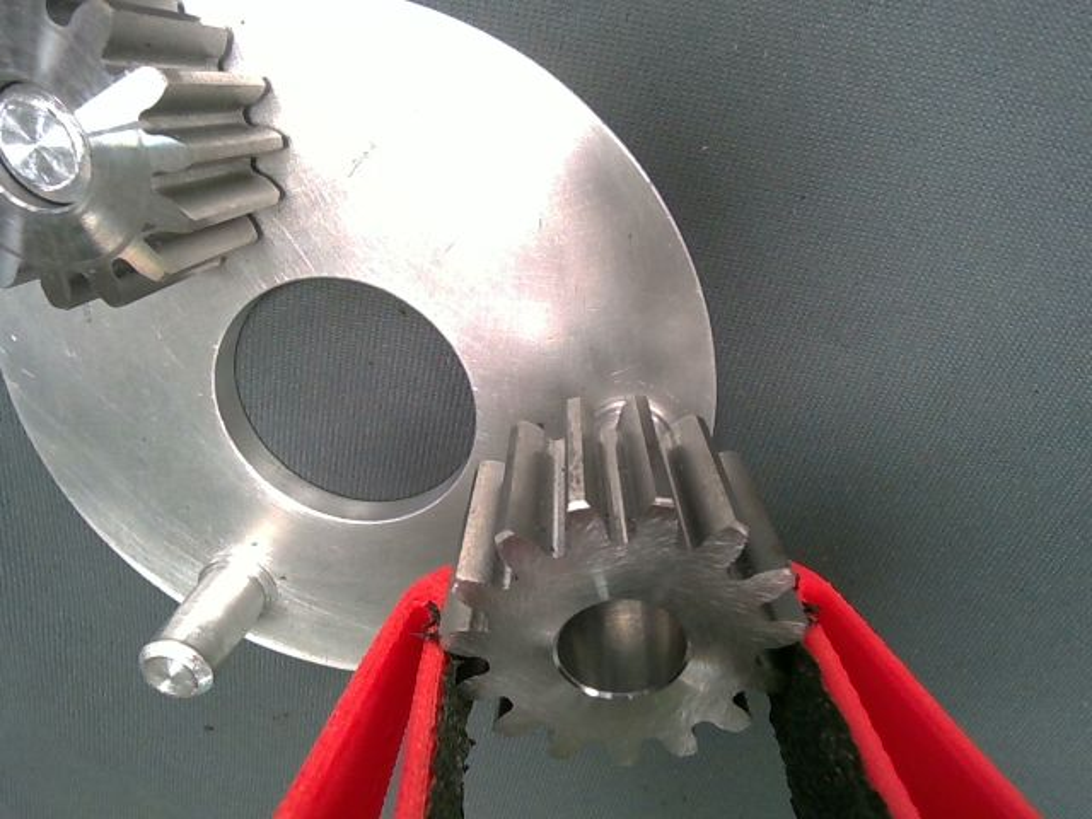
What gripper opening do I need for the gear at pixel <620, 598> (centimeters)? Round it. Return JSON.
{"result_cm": 4}

